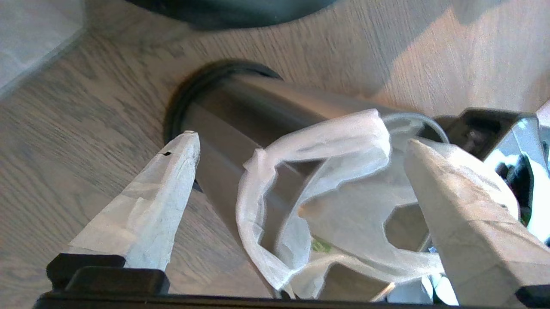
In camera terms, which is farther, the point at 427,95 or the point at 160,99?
the point at 427,95

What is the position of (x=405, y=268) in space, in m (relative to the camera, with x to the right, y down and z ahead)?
(0.125, 0.103, 0.262)

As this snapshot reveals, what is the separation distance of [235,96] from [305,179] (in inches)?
7.84

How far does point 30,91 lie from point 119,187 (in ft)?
0.53

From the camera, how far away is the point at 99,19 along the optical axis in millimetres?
345

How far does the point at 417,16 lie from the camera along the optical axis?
0.61m

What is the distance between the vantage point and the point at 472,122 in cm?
46.5

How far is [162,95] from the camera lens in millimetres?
409

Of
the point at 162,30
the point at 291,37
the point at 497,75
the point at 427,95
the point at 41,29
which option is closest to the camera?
the point at 41,29

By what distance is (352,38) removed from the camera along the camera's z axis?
21.56 inches

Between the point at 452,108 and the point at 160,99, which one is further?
the point at 452,108

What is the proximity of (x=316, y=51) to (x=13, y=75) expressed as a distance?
440mm

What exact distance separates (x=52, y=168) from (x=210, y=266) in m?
0.32

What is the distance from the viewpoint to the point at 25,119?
1.119ft

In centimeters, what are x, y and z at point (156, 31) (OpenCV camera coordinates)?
(-16.0, -17.4, 37.9)

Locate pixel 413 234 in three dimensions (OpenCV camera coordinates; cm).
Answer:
(15.2, 8.2, 30.1)

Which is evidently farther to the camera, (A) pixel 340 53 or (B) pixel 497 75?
(B) pixel 497 75

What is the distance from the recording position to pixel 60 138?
36.5cm

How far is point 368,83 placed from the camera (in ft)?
2.00

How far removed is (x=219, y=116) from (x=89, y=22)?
7.88 inches

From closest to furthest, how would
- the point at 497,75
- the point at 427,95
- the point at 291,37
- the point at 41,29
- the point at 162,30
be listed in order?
the point at 41,29 < the point at 162,30 < the point at 291,37 < the point at 427,95 < the point at 497,75

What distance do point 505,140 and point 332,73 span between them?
12.02 inches

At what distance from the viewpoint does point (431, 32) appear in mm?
650
